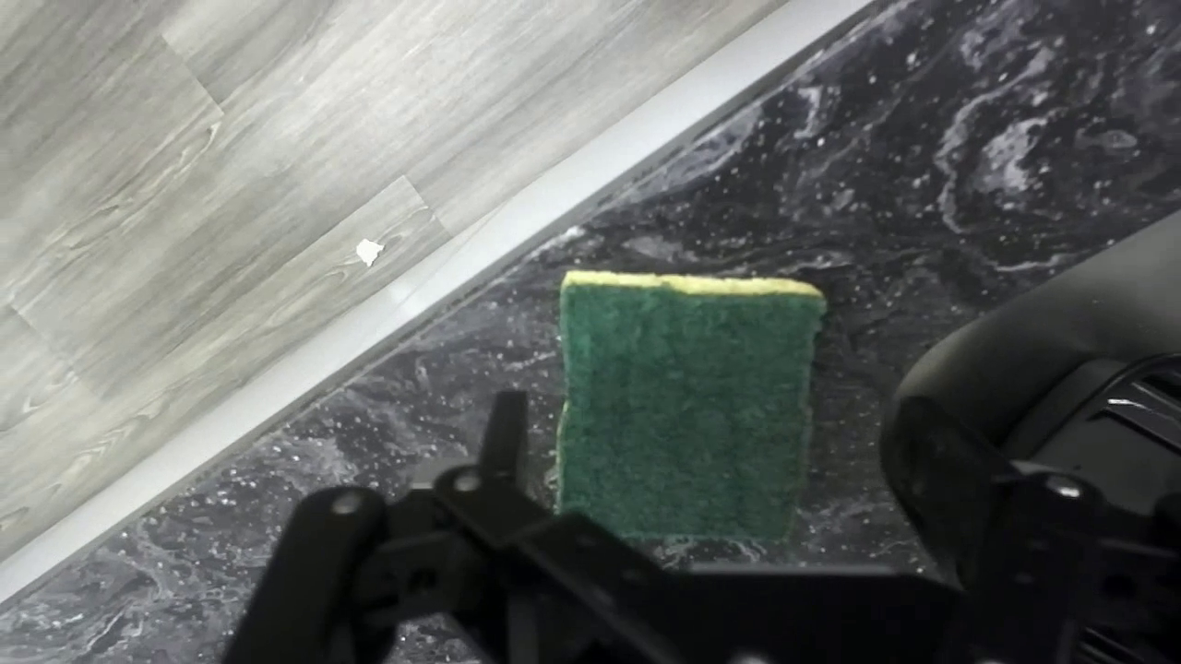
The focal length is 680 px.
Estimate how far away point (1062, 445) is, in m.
0.349
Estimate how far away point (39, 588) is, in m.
0.252
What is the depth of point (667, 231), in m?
0.190
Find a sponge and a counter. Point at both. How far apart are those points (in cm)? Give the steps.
Sponge: pixel (688, 406), depth: about 18.5 cm
Counter: pixel (1006, 174), depth: about 17.8 cm
Gap across the image: about 10.3 cm
Depth gap = 18.5 - 17.8 = 0.7 cm
Straight-line distance = sqrt(gap across the image^2 + depth gap^2) = sqrt(10.3^2 + 0.7^2) = 10.3 cm
